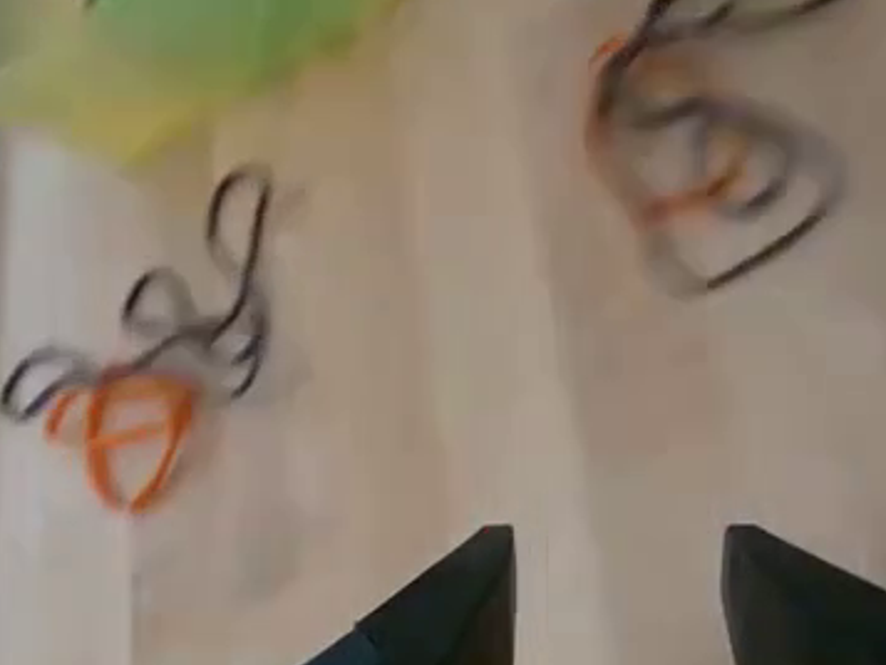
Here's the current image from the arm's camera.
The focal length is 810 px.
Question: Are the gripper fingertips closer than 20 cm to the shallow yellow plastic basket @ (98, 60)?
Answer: Nope

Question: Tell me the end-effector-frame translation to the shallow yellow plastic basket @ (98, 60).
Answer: Left by 18.5 cm, up by 8.5 cm, forward by 23.5 cm

